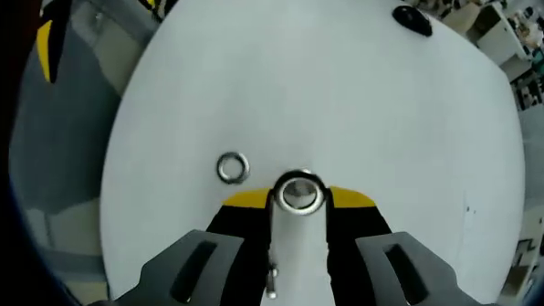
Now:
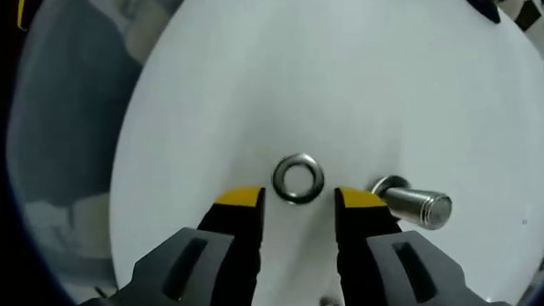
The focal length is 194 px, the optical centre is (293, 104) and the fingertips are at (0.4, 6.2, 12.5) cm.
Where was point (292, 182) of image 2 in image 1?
[227, 169]
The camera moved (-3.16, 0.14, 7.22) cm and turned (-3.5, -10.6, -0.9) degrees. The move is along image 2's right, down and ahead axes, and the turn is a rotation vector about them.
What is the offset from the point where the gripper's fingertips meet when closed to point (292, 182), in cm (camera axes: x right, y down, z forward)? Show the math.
In image 1: (227, 169)
Lens distortion: too large to triangulate
Depth by eye ≈ 12.8 cm
Right of the camera ≈ -0.1 cm
Down from the camera ≈ 5.5 cm
Offset = (right, down, depth) - fingertips = (-0.1, 5.5, 12.8) - (0.4, 6.2, 12.5) = (-0.5, -0.7, 0.3) cm
If I closed now, would that point be between the fingertips? yes
